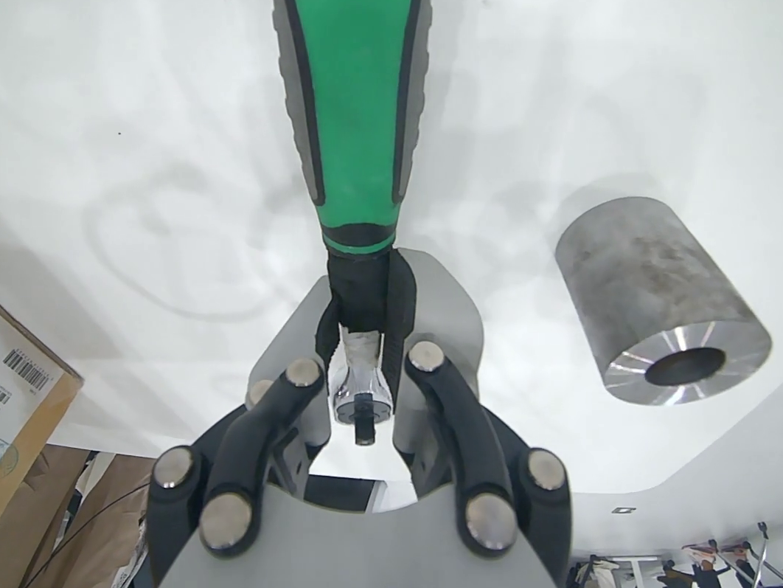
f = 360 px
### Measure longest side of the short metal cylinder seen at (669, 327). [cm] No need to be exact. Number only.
6

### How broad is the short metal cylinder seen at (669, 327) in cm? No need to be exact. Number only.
4

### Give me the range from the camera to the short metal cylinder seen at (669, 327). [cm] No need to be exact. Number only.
8

